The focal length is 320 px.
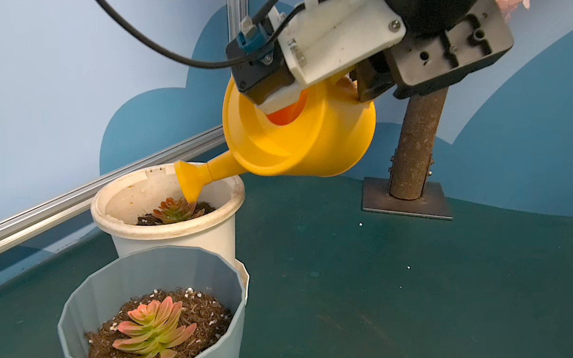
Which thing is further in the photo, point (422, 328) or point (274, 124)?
point (422, 328)

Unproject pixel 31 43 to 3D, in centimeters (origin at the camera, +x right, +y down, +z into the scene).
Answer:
(-34.2, -17.0, 41.2)

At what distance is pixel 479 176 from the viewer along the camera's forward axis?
0.667 metres

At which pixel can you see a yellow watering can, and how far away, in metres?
(301, 139), 0.247 metres

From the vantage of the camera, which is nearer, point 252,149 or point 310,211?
point 252,149

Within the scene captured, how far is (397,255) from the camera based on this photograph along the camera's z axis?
1.611 feet

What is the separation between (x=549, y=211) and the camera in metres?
0.636

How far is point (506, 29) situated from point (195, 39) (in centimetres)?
58.3

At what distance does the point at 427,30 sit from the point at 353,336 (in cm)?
28.3

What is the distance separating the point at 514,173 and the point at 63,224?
77.6 cm

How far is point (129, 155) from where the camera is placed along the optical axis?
0.564m

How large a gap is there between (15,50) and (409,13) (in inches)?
18.41

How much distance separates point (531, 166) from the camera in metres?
0.632

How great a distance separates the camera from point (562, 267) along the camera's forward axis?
0.488 metres

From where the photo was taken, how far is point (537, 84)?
60.5cm

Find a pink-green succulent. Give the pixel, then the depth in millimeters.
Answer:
(153, 332), 217 millimeters

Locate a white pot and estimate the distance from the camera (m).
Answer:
(177, 241), 0.282 m

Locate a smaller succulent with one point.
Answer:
(174, 210)

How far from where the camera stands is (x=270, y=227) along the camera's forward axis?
537 millimetres

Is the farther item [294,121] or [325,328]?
[325,328]

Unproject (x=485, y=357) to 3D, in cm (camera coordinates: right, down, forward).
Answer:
(20.5, 17.6, 34.4)
